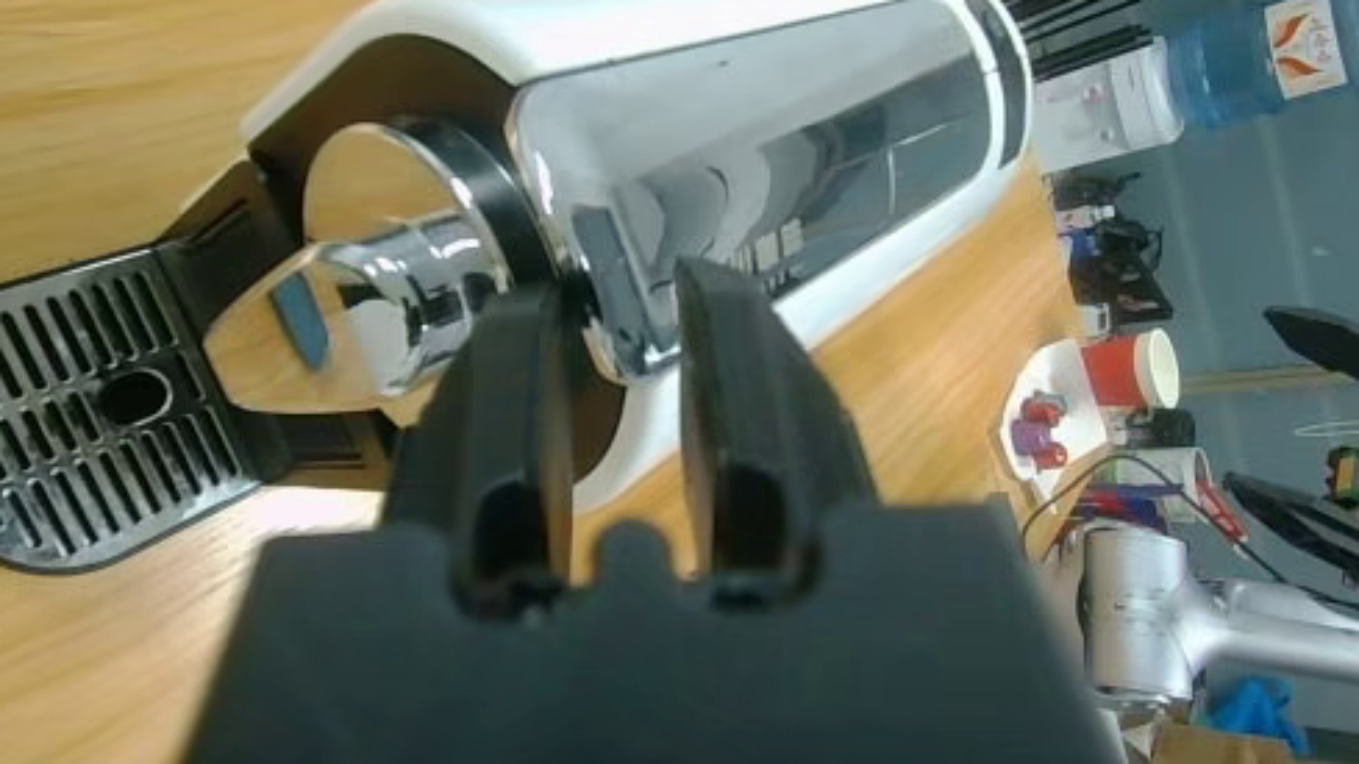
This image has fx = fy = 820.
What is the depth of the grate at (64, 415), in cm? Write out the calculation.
Physical span ≈ 8.2 cm
Edge pixels: (1, 288), (132, 551)
Apparent span = √((132 − 1)² + (551 − 288)²) = 294 px
Depth = focal length × physical span ÷ apparent span = 820 × 8.2 ÷ 294 = 22.9 cm
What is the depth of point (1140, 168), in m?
2.348
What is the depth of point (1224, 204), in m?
2.257
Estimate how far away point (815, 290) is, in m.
0.167
